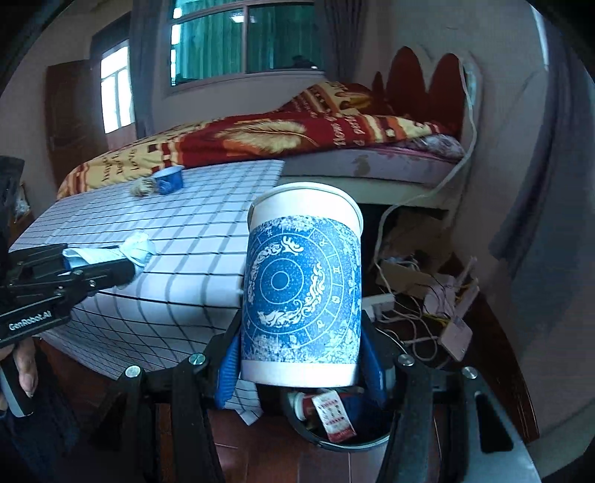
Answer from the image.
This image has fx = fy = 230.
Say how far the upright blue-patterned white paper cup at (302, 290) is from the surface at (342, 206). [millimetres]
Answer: Around 45 millimetres.
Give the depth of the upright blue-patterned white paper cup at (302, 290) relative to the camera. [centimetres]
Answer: Around 8.3 centimetres.
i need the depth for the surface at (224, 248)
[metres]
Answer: Around 0.273 metres.
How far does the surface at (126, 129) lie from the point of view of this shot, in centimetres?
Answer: Around 200.7 centimetres.
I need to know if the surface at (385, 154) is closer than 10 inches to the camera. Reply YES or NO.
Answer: NO.
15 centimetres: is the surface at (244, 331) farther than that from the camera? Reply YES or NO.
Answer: NO.
